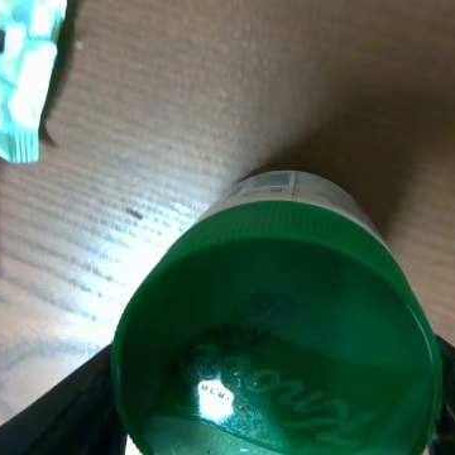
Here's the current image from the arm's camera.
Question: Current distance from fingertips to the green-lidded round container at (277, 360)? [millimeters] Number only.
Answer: 20

